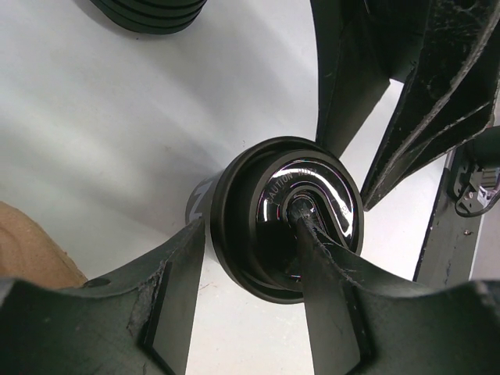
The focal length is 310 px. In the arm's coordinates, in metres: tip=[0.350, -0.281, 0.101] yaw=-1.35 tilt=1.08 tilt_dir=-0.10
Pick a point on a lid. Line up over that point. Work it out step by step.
Lid: pixel (312, 195)
Going straight down, the gripper lands at: (248, 226)
Gap right in the picture ≈ 0.030 m
Gap up in the picture ≈ 0.016 m
Picture right, in the arm's axes = (cos(yaw), sin(yaw)) = (cos(-1.35), sin(-1.35)) = (0.219, -0.976)
Picture up, in the arm's axes = (-sin(yaw), cos(yaw)) = (0.976, 0.219)
Move = gap right × picture right + gap up × picture up = 0.030 × (0.219, -0.976) + 0.016 × (0.976, 0.219) = (0.022, -0.026) m
New position = tip + move = (0.350, -0.281) + (0.022, -0.026) = (0.372, -0.307) m
Length of the move = √(0.022² + (-0.026)²) = 0.034 m
Lined up to begin with (within 0.02 m)? 0.034 ≥ 0.02, so no
